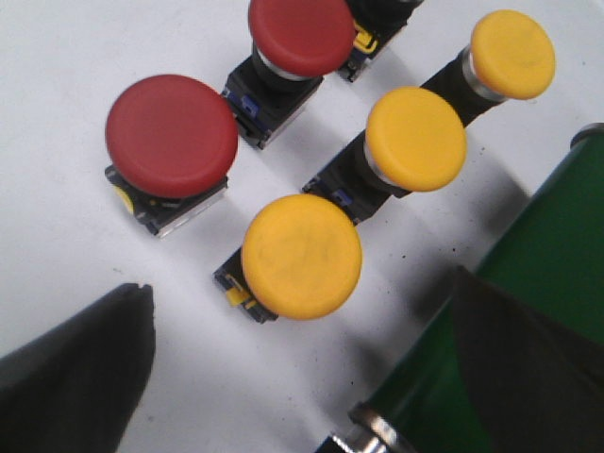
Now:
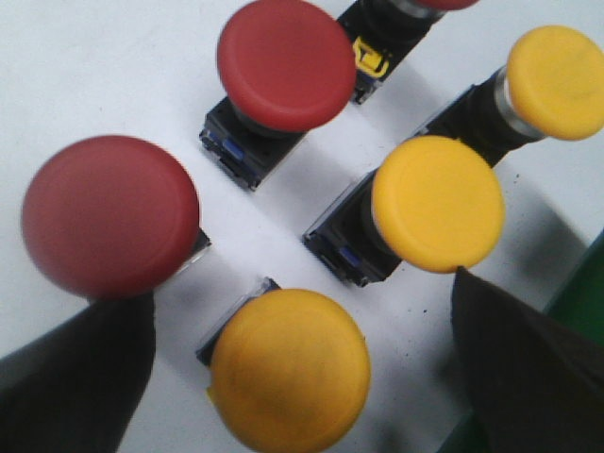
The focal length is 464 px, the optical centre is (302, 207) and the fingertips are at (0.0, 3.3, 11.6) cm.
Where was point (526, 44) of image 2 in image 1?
[485, 24]
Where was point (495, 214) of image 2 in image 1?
[460, 148]
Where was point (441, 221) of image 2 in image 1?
[419, 150]
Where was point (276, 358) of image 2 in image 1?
[292, 240]
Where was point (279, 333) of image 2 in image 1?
[295, 223]
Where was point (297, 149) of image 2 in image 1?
[300, 115]
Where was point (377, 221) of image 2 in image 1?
[368, 151]
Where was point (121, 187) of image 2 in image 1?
[180, 110]
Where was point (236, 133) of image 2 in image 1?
[254, 89]
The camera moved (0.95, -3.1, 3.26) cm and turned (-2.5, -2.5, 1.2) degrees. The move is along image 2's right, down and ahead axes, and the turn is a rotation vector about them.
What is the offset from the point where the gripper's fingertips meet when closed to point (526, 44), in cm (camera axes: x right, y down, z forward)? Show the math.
In image 1: (485, 24)
Lens distortion: small
With the camera's turn undone = (485, 24) rotated by (2.5, 2.5, -1.2) degrees = (508, -8)
Shift in y = -8 - 44 = -52 px
Pixels from centre = -8 - 207 = -215 px
Depth = (focal length * move down - pixels from centre * move ahead) / shift = (464 * (-3.1) - (-215) * 3.26) / (-52) = (-1438.4 - (-700.9)) / (-52) = -737.5 / (-52) = 14.2 cm
Right of the camera: about 6.7 cm
Down from the camera: about -4.9 cm
From the fingertips = (right, down, depth) - fingertips = (6.7, -4.9, 14.2) - (0.0, 3.3, 11.6) = (6.7, -8.2, 2.6) cm
If I closed now, would that point be between the fingertips? no
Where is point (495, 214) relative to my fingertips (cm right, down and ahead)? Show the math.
In image 1: (460, 148)
Lens distortion: small
With the camera's turn undone = (460, 148) rotated by (2.5, 2.5, -1.2) degrees = (483, 123)
Shift in y = 123 - 214 = -91 px
Pixels from centre = 123 - 207 = -84 px
Depth = (focal length * move down - pixels from centre * move ahead) / shift = (464 * (-3.1) - (-84) * 3.26) / (-91) = (-1438.4 - (-273.84)) / (-91) = -1164.56 / (-91) = 12.8 cm
Right of the camera = (x - centre x) * depth / focal length = (495 - 302) * 12.8 / 464 = 5.3 cm
Down from the camera = (y - centre y) * depth / focal length = (214 - 207) * 12.8 / 464 = 0.2 cm
From the fingertips = (right, down, depth) - fingertips = (5.3, 0.2, 12.8) - (0.0, 3.3, 11.6) = (5.3, -3.1, 1.2) cm
If I closed now, would that point be between the fingertips? no
